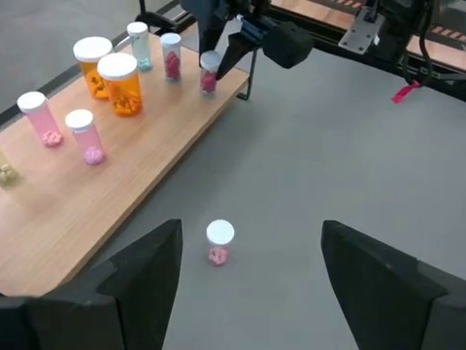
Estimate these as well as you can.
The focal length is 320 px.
The vertical direction in the image that takes the gripper away from the pink bottle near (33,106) is down.
In the image, the sideways direction away from the pink bottle for the gripper is right.
Carrying the pink bottle to the round white cap near (220,231) means a horizontal move to the right in the frame.
